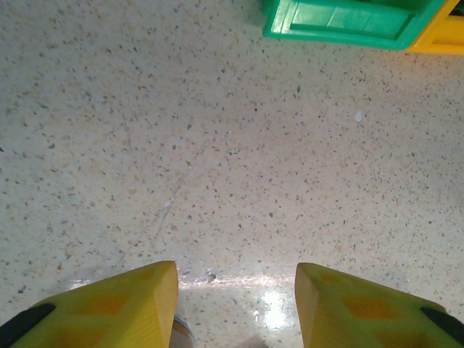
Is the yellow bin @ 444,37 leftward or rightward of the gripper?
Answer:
right
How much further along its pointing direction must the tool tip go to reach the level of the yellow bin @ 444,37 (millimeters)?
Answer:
181 millimeters
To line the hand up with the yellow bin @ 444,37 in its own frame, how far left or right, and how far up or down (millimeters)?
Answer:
right by 162 millimeters, up by 68 millimeters
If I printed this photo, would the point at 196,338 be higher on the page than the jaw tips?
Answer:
no
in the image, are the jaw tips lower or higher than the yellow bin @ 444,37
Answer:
lower
